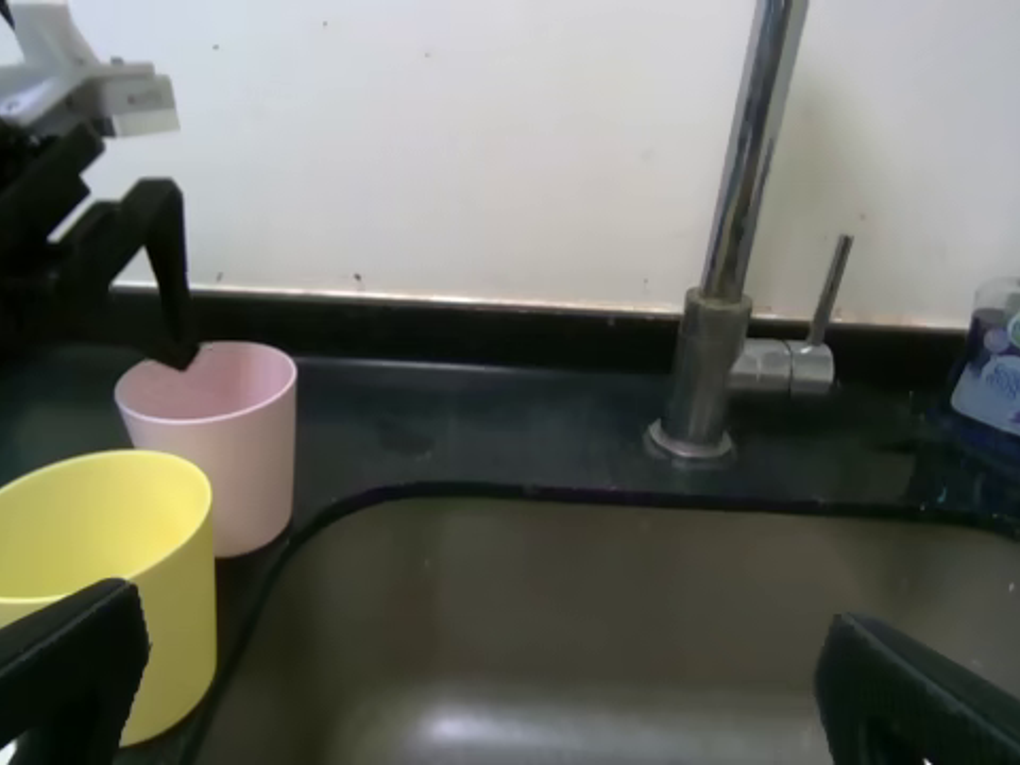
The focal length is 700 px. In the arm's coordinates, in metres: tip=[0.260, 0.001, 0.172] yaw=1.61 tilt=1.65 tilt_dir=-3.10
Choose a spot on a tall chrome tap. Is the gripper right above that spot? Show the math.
Tall chrome tap: at (738, 213)
Spot straight below the gripper: below the picture
Offset right in the picture ≈ 0.110 m
Offset up in the picture ≈ 0.287 m
Picture right, in the arm's axes = (cos(yaw), sin(yaw)) = (cos(1.61), sin(1.61)) = (-0.039, 0.999)
Picture up, in the arm's axes = (-sin(yaw), cos(yaw)) = (-0.999, -0.039)
Move = offset right × picture right + offset up × picture up = 0.110 × (-0.039, 0.999) + 0.287 × (-0.999, -0.039) = (-0.291, 0.099) m
Target = tip + move = (0.260, 0.001) + (-0.291, 0.099) = (-0.031, 0.100) m
Distance to move = √((-0.291)² + 0.099²) = 0.307 m
Lined up (within 0.02 m)? 0.307 ≥ 0.02, so no
